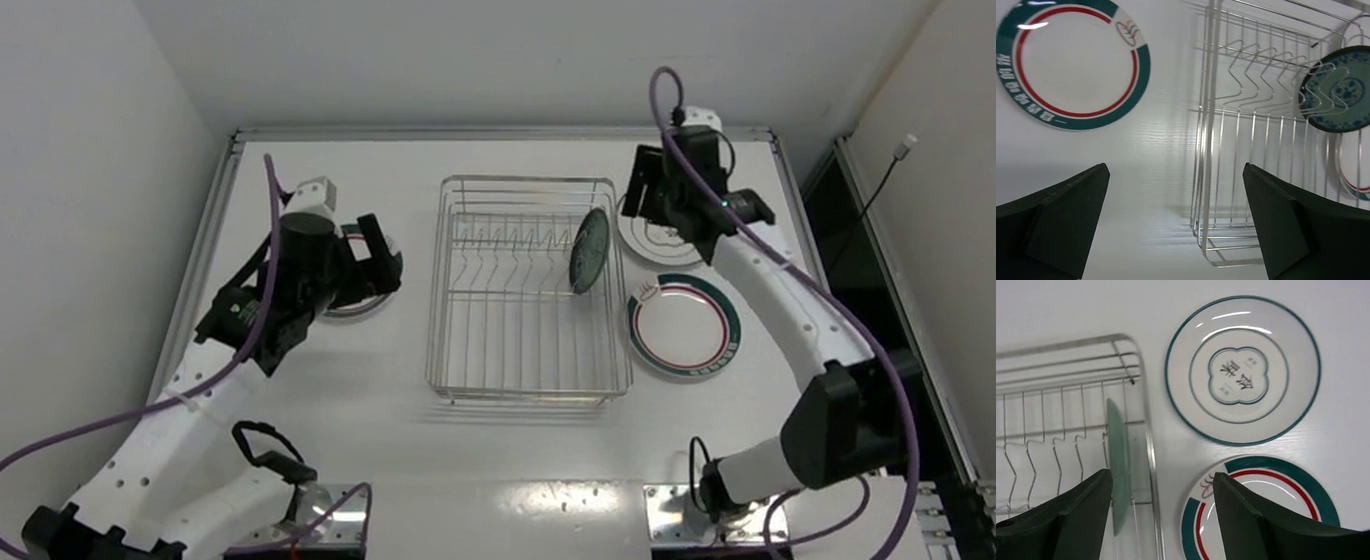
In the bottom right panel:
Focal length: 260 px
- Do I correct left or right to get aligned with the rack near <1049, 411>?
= left
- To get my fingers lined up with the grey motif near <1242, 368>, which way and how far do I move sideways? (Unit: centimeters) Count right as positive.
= 11.2
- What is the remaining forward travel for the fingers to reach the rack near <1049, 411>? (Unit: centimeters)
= 20.5
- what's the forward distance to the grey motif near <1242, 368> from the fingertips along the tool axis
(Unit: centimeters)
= 22.6
